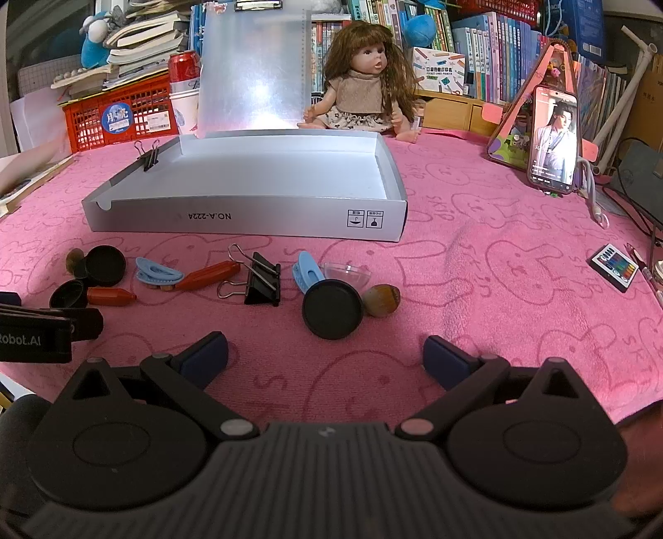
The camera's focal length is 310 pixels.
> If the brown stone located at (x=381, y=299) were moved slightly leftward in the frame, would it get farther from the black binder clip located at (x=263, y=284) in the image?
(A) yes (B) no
B
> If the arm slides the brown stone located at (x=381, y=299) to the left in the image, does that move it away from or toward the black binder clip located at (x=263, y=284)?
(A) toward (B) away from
A
